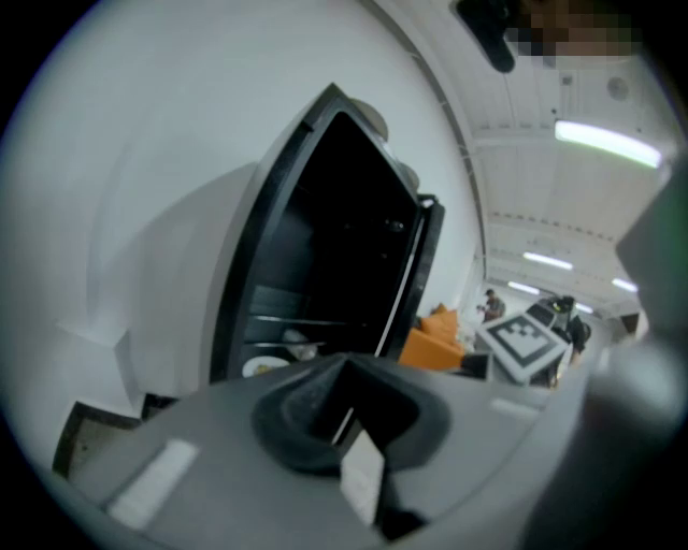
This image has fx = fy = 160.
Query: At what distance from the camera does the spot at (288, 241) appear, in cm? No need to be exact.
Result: 50 centimetres
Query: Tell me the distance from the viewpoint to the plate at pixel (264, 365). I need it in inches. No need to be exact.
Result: 15 inches
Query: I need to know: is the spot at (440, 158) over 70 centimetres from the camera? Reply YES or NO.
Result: YES
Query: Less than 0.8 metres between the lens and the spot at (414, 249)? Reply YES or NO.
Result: YES
